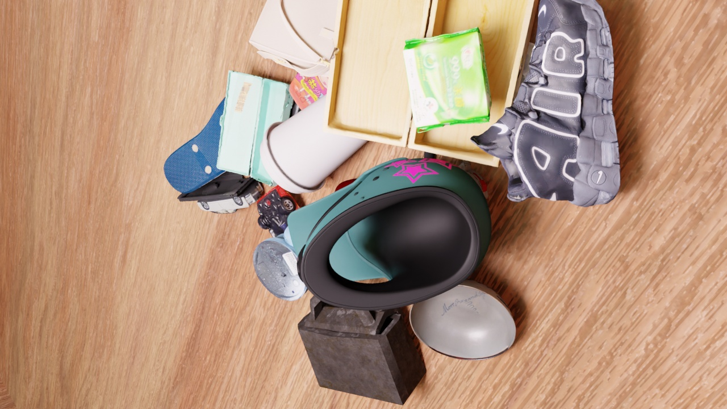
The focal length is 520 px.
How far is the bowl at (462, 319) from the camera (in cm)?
74.5
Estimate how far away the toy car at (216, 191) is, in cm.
105.4
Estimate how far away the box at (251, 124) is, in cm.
94.6
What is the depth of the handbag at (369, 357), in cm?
87.1
